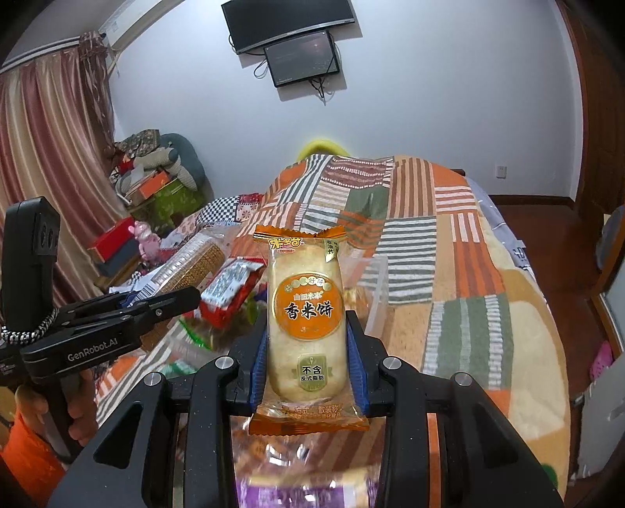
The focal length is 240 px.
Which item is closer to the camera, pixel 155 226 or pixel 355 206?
pixel 355 206

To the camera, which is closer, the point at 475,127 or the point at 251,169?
the point at 475,127

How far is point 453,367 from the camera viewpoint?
0.182m

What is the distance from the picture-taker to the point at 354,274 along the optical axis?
0.261 m

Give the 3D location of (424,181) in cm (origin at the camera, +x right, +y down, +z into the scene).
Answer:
(31.1, -20.3, 55.5)

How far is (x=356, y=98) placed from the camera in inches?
45.96

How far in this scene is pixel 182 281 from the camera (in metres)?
0.168

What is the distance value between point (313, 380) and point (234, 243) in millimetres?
519

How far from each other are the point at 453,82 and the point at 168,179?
77.66 inches

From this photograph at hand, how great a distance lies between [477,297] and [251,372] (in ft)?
0.918

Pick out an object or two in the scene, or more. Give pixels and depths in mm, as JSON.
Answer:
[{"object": "red packet", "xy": [231, 289], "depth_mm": 261}, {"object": "orange-trimmed rice cracker packet", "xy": [307, 313], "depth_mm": 100}]

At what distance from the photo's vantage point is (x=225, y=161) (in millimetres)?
1593

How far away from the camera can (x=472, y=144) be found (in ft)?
3.763

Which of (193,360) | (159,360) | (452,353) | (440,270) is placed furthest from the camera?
(440,270)

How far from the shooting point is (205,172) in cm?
168.0

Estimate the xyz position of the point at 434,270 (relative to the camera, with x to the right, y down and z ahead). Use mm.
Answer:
(203, 18, 344)

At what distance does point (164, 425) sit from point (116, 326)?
0.069 meters

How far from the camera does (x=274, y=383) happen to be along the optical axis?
94 millimetres
